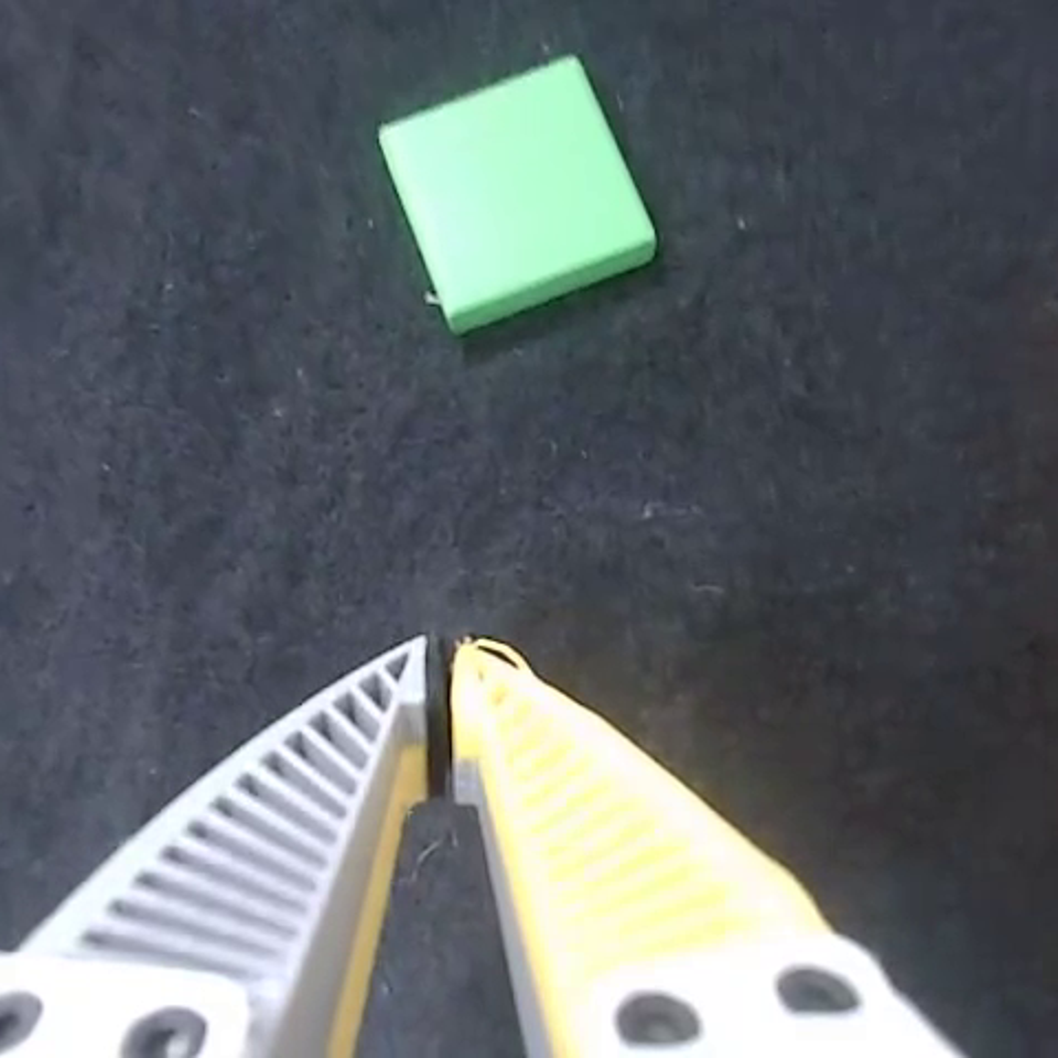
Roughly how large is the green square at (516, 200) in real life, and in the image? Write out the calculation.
Physical size ≈ 3.6 cm
Endpoints: (476, 91), (554, 300)
Size in the image = sqrt((554 - 476)^2 + (300 - 91)^2) = 223 px
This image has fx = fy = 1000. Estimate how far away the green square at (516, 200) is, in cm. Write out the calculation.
Depth = focal length * physical size / size in the image = 1000 * 3.6 / 223 = 16.1 cm
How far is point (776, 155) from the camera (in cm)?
16.2
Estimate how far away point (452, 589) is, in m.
0.15
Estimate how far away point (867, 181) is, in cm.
15.9
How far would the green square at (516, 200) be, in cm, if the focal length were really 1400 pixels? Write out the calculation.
Depth = focal length * physical size / size in the image = 1400 * 3.6 / 223 = 22.6 cm
